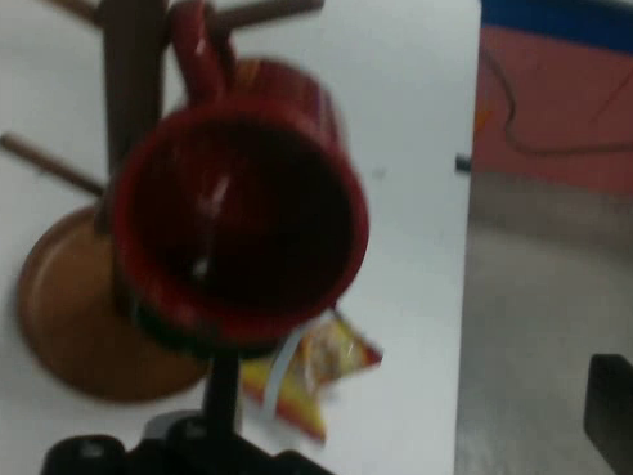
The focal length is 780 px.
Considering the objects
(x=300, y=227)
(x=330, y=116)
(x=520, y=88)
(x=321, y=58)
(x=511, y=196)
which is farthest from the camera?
(x=511, y=196)

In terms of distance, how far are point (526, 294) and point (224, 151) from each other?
99.6 cm

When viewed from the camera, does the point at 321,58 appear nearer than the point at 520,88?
Yes

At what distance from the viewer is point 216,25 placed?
28.4 cm

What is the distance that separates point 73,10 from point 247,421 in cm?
30.6

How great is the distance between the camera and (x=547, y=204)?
1353 mm

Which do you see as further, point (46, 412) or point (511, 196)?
point (511, 196)

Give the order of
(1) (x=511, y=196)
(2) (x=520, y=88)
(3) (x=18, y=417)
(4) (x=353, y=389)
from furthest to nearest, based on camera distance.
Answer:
(1) (x=511, y=196) → (2) (x=520, y=88) → (4) (x=353, y=389) → (3) (x=18, y=417)

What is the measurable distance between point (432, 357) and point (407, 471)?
8.4cm

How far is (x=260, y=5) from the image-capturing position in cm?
28.0

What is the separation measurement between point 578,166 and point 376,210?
841mm

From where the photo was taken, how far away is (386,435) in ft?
1.73

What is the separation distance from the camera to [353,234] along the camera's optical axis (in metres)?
0.30

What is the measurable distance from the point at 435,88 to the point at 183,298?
16.61 inches

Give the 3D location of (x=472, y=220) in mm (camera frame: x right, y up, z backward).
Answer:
(257, 28, -1298)

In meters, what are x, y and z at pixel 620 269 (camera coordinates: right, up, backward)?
(0.498, -0.053, -1.314)

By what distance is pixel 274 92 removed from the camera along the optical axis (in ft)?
0.97

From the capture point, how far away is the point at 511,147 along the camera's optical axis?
4.305ft

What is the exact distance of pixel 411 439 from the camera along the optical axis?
531mm

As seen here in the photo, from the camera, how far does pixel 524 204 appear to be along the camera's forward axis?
134.1 centimetres

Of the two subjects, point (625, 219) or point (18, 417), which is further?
point (625, 219)

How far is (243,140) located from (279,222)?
0.05 m

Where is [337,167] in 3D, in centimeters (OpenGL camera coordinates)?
(0.8, 2.5, -28.5)
